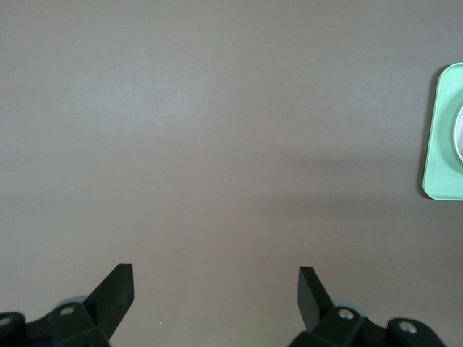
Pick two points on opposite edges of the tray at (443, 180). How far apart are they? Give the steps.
Real span: about 25.3 cm
Edges: (443, 71), (443, 199)
Span in the image = 199 - 71 = 128 px
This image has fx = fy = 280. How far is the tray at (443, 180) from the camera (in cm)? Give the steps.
Distance from the camera = focal length * real span / span in the image = 280 * 25.3 / 128 = 55.3 cm
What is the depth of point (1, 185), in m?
0.602
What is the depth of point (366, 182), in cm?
57.8
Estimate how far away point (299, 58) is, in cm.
54.2
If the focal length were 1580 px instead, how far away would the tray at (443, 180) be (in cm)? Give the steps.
Distance from the camera = focal length * real span / span in the image = 1580 * 25.3 / 128 = 312.3 cm
